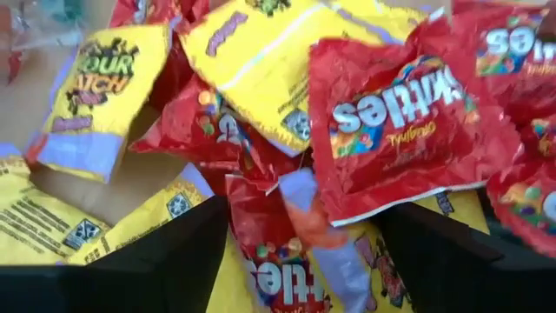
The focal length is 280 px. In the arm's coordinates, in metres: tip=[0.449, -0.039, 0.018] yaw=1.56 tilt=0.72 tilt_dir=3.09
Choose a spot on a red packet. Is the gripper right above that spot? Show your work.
Red packet: at (264, 260)
Where the gripper would land: (306, 208)
Offset right in the picture ≈ -0.016 m
Offset up in the picture ≈ -0.019 m
Picture right, in the arm's axes = (cos(yaw), sin(yaw)) = (cos(1.56), sin(1.56)) = (0.011, 1.000)
Picture up, in the arm's axes = (-sin(yaw), cos(yaw)) = (-1.000, 0.011)
Move = offset right × picture right + offset up × picture up = -0.016 × (0.011, 1.000) + (-0.019) × (-1.000, 0.011) = (0.019, -0.016) m
Goal = tip + move = (0.449, -0.039) + (0.019, -0.016) = (0.468, -0.055) m
Length of the move = √(0.019² + (-0.016)²) = 0.025 m
Lined up (within 0.02 m)? 0.025 ≥ 0.02, so no
